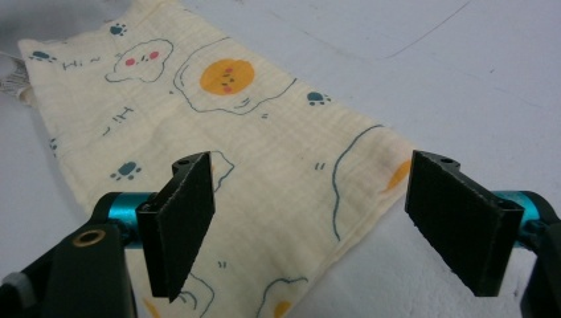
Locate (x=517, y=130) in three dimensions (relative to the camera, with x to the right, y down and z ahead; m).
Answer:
(0.132, -0.016, 0.158)

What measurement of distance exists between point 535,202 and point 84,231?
0.110 m

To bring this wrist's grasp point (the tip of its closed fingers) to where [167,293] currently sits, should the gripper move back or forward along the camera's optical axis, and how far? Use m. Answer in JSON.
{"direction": "back", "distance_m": 0.045}

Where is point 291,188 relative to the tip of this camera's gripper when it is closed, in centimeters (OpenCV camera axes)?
(-0.3, 1.0, 4.1)

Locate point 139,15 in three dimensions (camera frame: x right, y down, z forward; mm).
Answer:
(-136, -138, 276)

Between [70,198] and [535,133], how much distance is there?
0.266 m

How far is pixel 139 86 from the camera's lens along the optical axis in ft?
0.728

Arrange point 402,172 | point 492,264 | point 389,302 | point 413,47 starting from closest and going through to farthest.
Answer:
point 492,264
point 389,302
point 402,172
point 413,47

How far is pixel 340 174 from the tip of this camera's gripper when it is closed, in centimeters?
4.9

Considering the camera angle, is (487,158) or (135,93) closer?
(487,158)

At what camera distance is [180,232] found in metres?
0.075

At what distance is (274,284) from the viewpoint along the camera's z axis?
127 millimetres

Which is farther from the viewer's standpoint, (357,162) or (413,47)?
(413,47)

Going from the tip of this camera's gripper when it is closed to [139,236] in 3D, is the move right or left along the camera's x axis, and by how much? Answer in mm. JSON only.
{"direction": "left", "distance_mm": 43}

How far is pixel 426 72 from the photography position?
0.633 ft

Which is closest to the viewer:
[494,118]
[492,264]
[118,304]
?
[118,304]

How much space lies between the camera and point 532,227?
68 mm

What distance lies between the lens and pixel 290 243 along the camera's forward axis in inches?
5.38

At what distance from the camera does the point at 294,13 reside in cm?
25.6

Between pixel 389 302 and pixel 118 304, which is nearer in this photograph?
pixel 118 304

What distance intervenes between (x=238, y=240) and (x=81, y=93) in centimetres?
18.7

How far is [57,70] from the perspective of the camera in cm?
24.8

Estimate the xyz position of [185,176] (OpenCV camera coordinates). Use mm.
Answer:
(-27, 5, 82)

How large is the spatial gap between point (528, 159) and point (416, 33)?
0.399 feet

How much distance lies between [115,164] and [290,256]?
124 mm

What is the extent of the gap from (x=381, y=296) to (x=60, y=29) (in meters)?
0.374

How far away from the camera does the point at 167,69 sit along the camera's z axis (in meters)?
0.227
